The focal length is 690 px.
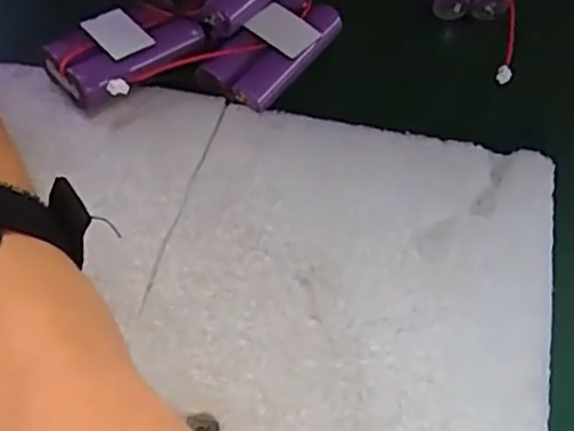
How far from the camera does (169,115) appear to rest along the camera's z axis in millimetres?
298

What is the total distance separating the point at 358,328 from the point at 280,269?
0.120 ft

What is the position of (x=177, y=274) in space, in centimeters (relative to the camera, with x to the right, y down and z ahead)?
(-4.1, 2.2, 25.7)

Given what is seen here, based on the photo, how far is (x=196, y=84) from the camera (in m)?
0.304

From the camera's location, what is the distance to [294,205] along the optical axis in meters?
0.276

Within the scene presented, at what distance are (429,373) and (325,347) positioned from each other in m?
0.038

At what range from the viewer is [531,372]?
24.4 centimetres

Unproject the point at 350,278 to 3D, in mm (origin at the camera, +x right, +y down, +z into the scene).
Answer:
(24, 24, 259)

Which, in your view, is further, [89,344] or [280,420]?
[280,420]

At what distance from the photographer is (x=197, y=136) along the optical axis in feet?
0.959

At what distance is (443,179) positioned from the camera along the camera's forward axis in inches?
11.16

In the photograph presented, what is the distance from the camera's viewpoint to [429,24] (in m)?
0.352

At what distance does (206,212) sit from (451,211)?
98mm

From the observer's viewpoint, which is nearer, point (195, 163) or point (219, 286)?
point (219, 286)

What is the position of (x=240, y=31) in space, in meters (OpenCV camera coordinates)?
(-0.021, -0.085, 0.315)

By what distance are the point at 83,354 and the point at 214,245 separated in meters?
0.087

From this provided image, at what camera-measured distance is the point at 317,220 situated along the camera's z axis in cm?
27.3

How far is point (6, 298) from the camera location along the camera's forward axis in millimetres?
190

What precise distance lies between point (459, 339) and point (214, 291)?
3.58 inches

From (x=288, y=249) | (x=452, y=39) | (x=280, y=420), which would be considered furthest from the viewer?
(x=452, y=39)

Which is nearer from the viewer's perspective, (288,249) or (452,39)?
(288,249)

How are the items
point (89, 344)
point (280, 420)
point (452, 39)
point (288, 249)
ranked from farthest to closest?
point (452, 39) → point (288, 249) → point (280, 420) → point (89, 344)

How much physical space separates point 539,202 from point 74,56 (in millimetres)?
203
